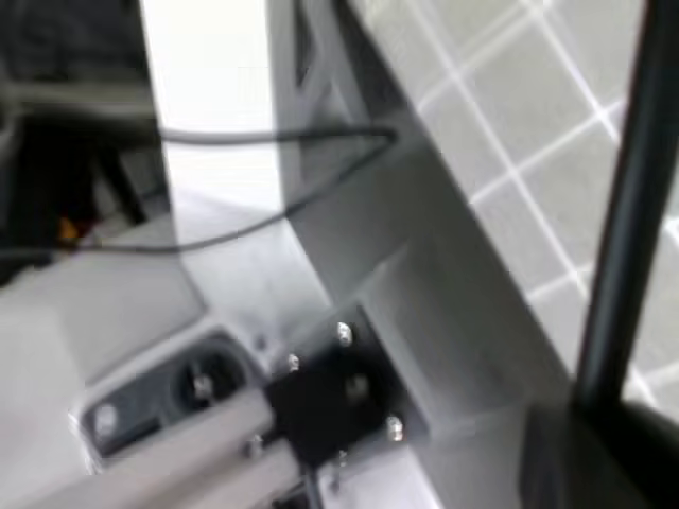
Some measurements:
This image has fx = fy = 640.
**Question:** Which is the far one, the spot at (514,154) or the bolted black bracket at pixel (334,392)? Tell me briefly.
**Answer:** I think the bolted black bracket at pixel (334,392).

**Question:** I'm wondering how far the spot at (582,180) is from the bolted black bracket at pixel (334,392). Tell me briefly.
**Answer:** Best guess: 16.5 cm.

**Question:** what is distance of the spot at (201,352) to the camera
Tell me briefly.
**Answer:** It's roughly 52.9 cm from the lens.

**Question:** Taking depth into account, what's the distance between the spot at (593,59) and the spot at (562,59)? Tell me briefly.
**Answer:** Somewhere around 1.2 cm.

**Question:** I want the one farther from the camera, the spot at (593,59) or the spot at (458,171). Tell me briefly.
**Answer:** Looks like the spot at (458,171).

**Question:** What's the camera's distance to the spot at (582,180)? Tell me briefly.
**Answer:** Depth: 27.4 cm.

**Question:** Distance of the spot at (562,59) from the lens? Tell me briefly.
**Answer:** Roughly 26.1 cm.

